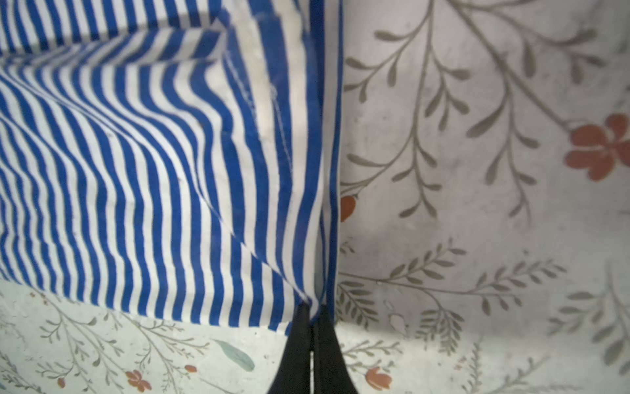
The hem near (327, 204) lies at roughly 8.7 centimeters from the camera.
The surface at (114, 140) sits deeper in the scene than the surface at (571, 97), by 2.5 centimeters.
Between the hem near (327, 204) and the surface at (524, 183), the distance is 6.6 centimeters.
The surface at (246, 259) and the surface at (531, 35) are 12.3 centimeters apart.
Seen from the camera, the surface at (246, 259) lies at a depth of 10.1 centimeters.
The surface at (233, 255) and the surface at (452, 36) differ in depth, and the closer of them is the surface at (452, 36).
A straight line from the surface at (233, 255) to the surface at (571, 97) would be 13.1 centimeters long.
